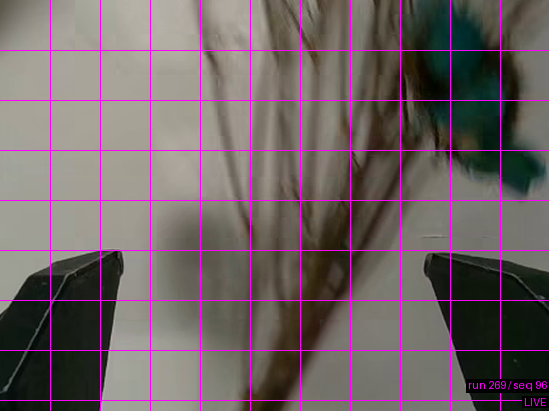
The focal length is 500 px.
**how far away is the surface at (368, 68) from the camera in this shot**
129mm.

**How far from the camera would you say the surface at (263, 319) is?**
126mm.

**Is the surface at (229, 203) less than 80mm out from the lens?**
No.

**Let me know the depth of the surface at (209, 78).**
129mm.

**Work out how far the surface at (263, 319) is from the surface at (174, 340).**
23mm.

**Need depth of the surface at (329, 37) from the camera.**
129mm.

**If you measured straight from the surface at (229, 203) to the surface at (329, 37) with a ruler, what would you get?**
49mm.

